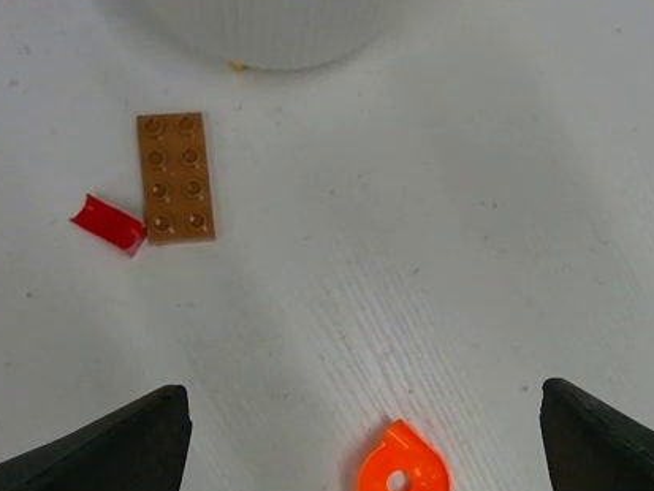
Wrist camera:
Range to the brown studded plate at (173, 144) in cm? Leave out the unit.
30.5
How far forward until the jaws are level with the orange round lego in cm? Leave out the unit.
5.9
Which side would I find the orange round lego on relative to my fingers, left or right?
right
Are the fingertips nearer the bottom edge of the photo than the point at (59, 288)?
yes
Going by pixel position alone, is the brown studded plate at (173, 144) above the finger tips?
yes
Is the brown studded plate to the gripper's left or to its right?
left
